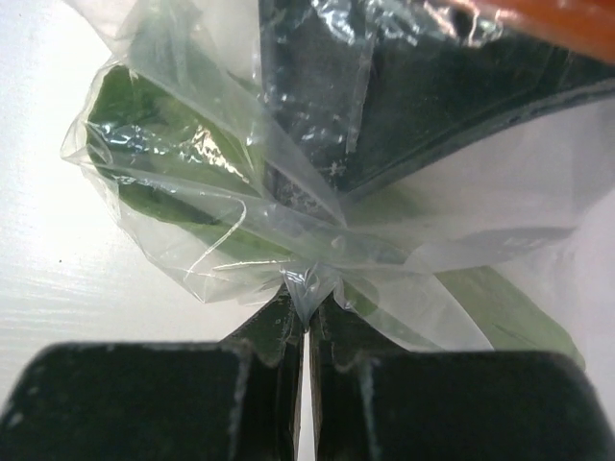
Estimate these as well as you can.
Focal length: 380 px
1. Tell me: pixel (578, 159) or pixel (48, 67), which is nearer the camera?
That would be pixel (48, 67).
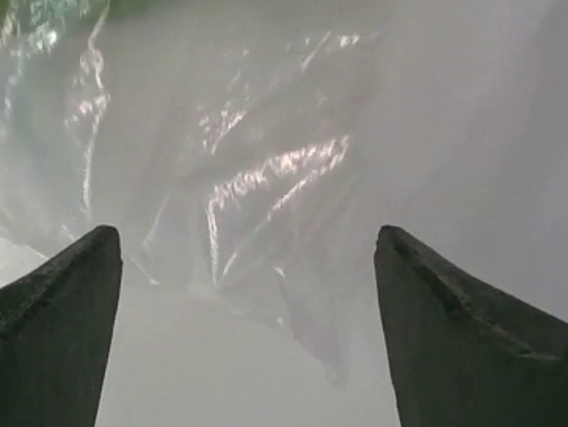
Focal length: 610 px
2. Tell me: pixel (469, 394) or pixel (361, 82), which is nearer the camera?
That would be pixel (469, 394).
